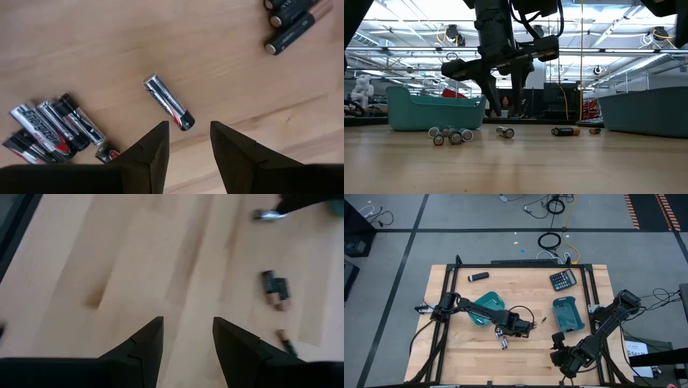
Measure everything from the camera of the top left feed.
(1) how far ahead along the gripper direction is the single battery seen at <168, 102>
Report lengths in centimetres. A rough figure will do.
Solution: 2
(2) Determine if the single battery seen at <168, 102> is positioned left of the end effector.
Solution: yes
